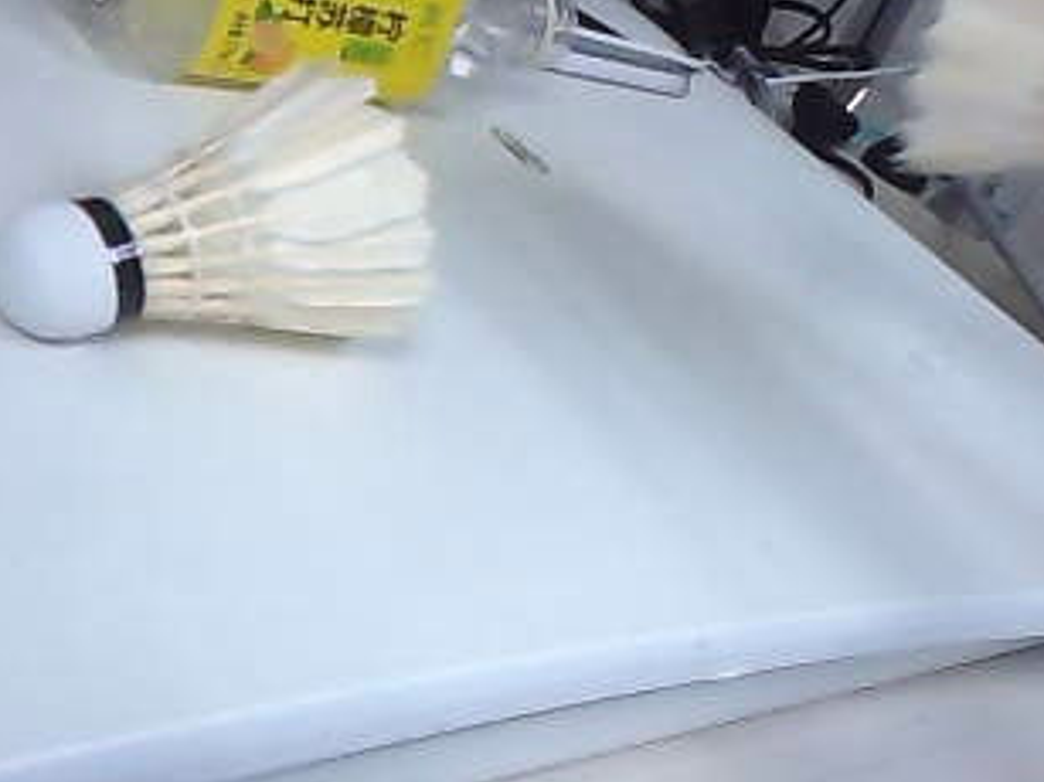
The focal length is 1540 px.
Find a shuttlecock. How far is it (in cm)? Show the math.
Pixel: (290, 226)
Opposite edges: (41, 205), (425, 201)
Size in the image = √((425 − 41)² + (205 − 201)²) = 384 px
Physical size ≈ 7.8 cm
Distance = focal length × physical size ÷ size in the image = 1540 × 7.8 ÷ 384 = 31.3 cm
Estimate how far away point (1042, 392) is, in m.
0.567
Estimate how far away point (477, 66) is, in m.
0.515
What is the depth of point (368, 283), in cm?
33.9
